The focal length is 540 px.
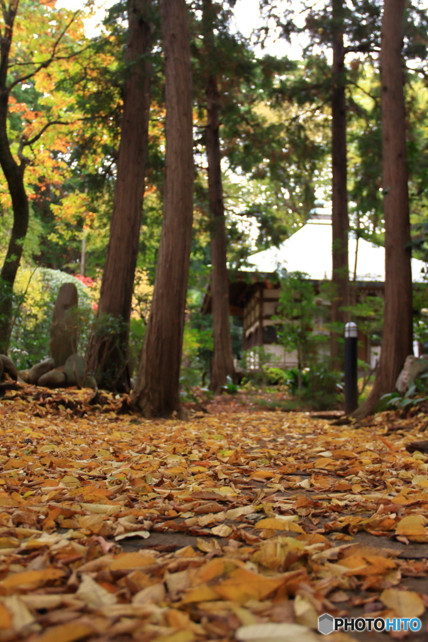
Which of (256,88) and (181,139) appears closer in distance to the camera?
(181,139)

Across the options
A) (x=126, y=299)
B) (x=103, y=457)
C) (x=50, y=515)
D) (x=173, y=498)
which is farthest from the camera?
(x=126, y=299)

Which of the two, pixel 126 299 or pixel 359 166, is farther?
pixel 359 166

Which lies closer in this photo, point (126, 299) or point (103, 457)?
point (103, 457)

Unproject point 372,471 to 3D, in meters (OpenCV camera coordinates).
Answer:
(0.95, 0.90, 3.23)

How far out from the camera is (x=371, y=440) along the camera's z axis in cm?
486

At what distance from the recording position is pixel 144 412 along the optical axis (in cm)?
632

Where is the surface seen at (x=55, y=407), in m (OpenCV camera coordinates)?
(-1.83, 1.00, 6.20)

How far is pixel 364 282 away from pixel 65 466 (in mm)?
15247

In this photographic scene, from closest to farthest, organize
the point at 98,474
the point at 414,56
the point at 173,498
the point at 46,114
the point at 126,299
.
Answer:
the point at 173,498, the point at 98,474, the point at 126,299, the point at 414,56, the point at 46,114

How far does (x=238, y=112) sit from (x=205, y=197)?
2.24 meters

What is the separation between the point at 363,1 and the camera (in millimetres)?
11773

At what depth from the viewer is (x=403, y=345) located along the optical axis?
7.10 meters

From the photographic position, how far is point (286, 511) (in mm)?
2271

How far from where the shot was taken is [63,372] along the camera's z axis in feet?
26.4

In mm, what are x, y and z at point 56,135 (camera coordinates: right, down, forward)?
(-3597, -4218, 12250)

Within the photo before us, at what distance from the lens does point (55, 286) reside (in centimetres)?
1783

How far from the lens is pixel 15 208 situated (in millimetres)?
10188

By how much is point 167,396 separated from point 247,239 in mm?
8867

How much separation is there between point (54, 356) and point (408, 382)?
5.34 m

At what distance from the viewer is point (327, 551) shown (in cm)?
165

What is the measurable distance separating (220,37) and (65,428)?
28.3 ft

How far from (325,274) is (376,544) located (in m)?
14.7
